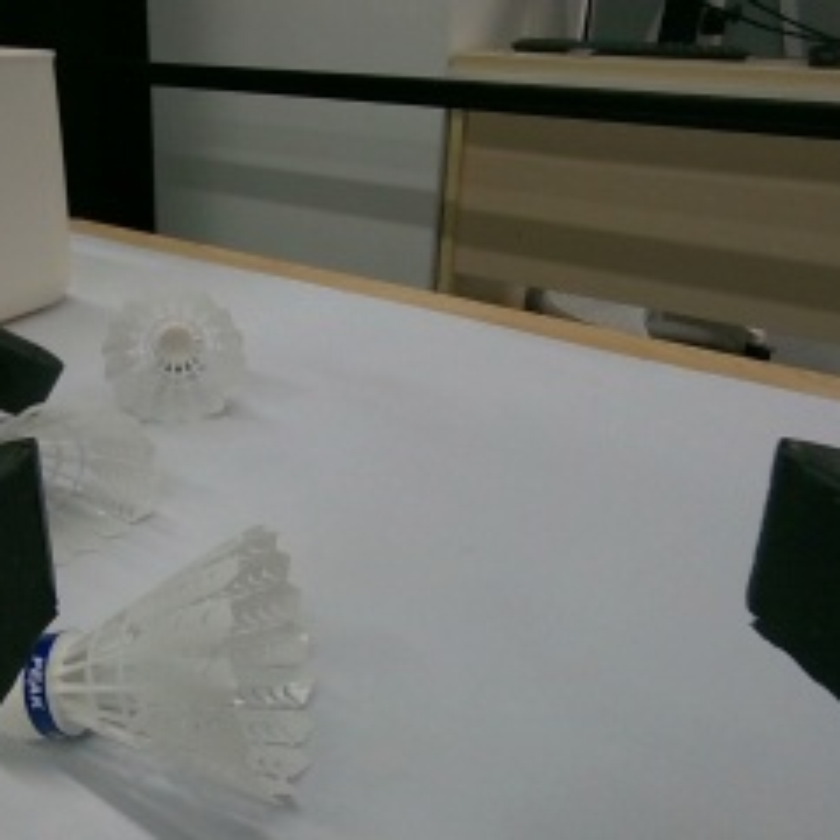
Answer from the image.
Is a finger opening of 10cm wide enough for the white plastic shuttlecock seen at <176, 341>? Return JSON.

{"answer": true}

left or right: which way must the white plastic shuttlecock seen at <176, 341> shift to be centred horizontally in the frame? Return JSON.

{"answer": "right"}

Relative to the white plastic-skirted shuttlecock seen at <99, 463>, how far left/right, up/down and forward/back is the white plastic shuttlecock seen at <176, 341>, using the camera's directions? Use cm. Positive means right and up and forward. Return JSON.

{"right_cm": 1.7, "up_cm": 5.2, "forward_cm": 5.8}

